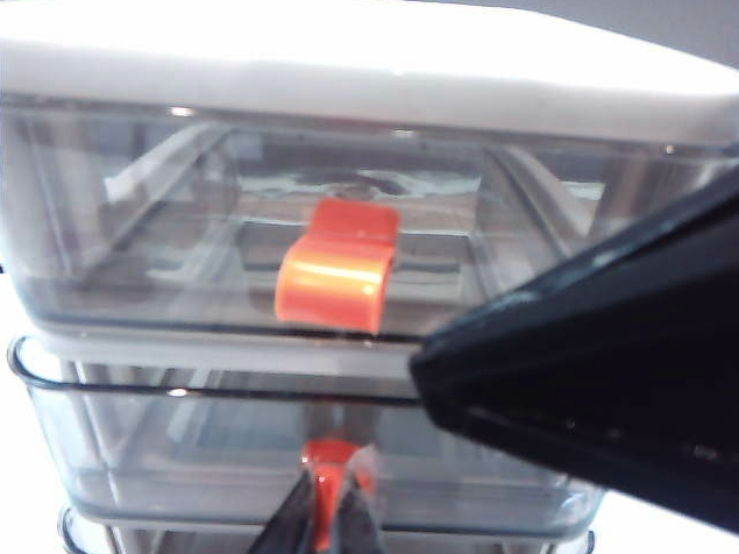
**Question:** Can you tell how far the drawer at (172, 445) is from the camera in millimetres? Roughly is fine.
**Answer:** 110 millimeters.

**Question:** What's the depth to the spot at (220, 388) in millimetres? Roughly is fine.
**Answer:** 105 millimeters.

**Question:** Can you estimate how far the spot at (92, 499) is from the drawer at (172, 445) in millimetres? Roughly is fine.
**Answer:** 24 millimeters.

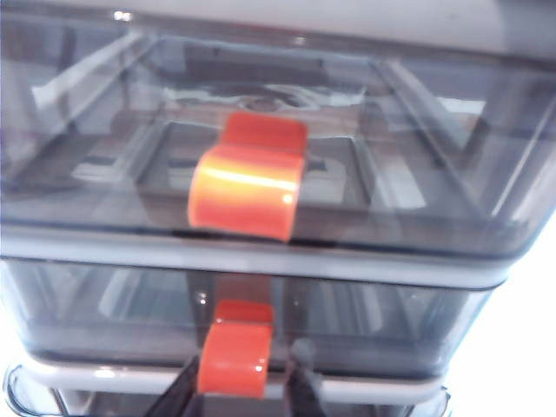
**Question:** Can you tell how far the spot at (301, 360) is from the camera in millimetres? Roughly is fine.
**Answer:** 125 millimeters.

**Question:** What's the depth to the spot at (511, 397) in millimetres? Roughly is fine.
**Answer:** 186 millimeters.

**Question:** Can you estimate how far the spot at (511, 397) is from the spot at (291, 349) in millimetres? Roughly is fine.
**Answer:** 129 millimeters.

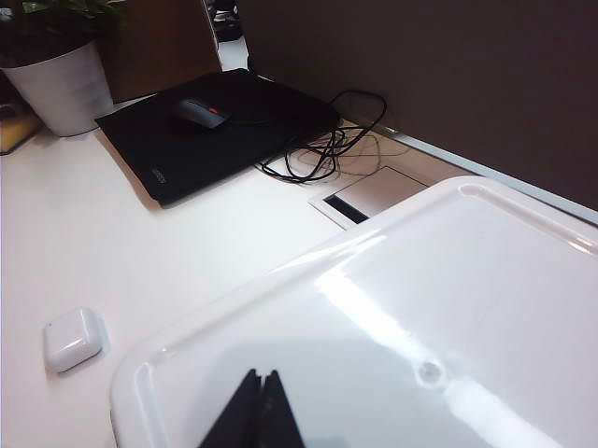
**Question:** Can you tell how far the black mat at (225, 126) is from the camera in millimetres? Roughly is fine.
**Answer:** 621 millimeters.

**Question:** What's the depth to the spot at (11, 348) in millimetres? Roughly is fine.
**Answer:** 382 millimeters.

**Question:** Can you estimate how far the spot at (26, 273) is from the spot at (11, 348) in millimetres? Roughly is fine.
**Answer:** 109 millimeters.

